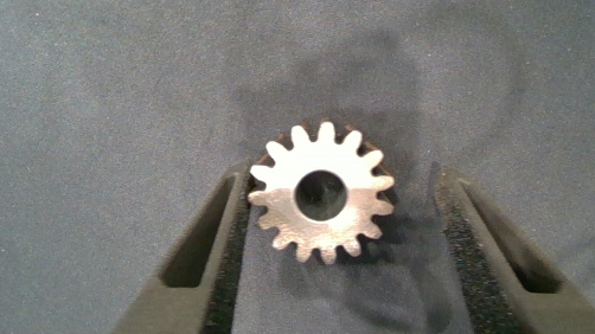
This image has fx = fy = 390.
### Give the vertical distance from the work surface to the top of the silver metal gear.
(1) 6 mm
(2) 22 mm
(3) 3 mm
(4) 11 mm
2

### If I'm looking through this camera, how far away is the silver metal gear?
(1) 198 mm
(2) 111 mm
2

